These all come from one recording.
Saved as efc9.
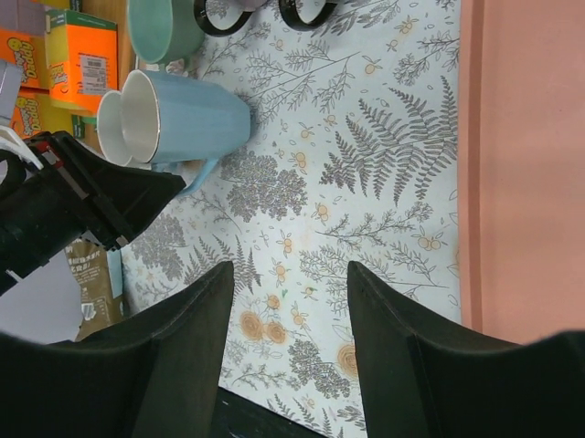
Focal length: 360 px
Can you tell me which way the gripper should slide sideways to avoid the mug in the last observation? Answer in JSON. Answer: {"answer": "right"}
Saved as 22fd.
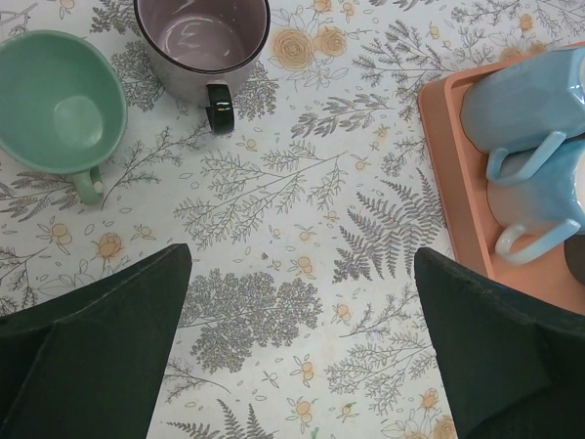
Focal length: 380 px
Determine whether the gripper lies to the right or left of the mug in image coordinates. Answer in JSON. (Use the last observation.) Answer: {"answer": "left"}
